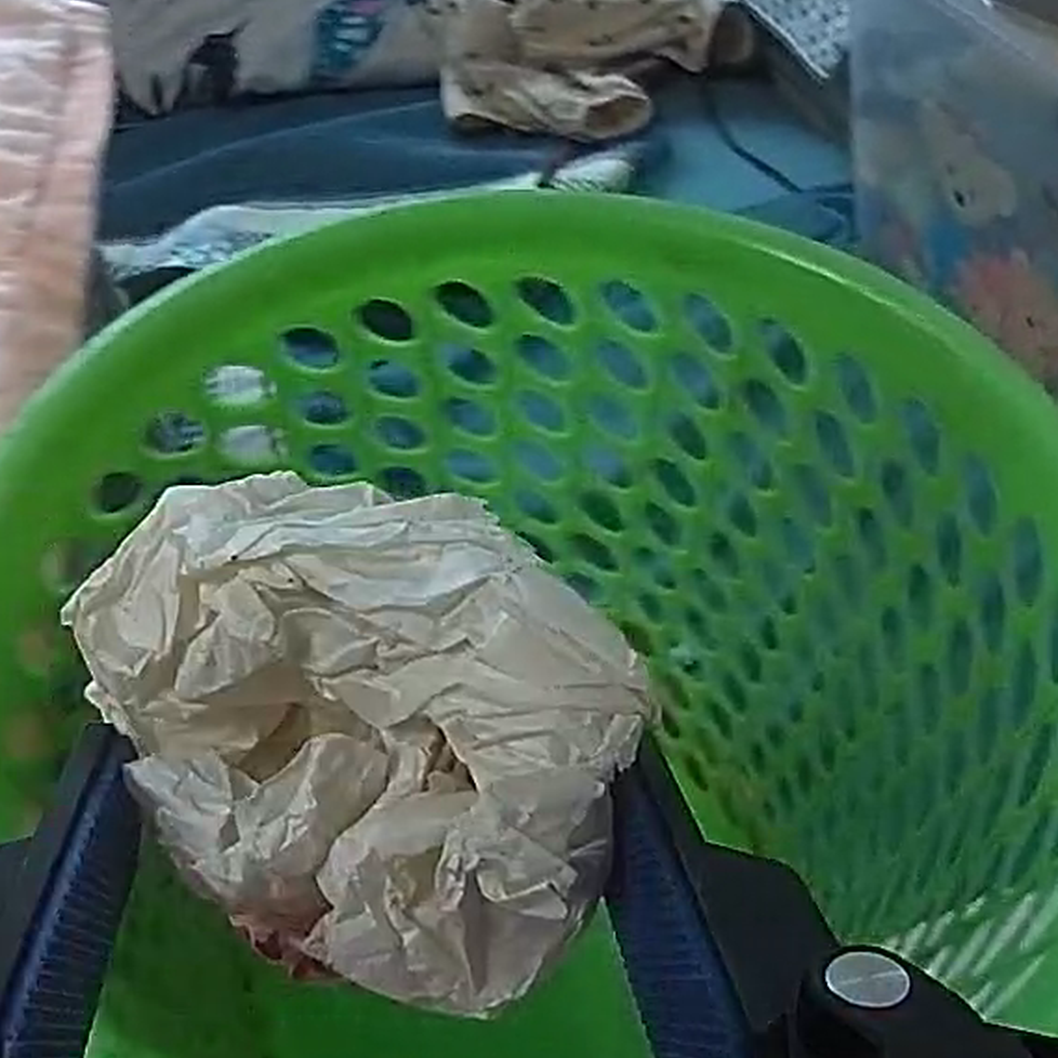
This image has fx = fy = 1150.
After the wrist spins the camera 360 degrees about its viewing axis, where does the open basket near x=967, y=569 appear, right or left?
right
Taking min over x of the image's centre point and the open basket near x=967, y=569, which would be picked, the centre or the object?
the centre
